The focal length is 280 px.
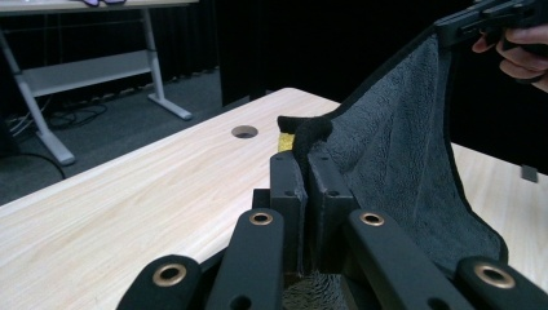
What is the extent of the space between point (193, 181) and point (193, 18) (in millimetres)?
2343

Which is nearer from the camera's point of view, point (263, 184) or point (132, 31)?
point (263, 184)

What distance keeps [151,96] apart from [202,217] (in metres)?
2.047

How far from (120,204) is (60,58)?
194.1cm

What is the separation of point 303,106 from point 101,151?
4.658 ft

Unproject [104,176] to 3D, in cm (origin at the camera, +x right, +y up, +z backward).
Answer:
(-24.4, -3.2, -40.3)

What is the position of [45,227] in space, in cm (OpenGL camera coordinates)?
(-26.4, -8.6, -32.3)

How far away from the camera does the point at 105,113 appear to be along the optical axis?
6.477 ft

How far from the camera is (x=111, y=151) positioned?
159.5 centimetres

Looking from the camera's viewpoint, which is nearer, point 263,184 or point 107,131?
point 263,184

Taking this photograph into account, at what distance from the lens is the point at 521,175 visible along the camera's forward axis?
46.1 centimetres

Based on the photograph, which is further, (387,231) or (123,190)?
(123,190)

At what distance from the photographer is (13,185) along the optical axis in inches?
53.74

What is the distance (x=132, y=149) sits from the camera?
64.11 inches

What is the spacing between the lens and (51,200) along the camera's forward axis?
35.9cm

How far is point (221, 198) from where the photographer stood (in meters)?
0.379

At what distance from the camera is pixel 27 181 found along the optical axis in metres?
1.393

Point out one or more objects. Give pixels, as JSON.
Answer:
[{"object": "yellow tag", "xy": [286, 141]}]
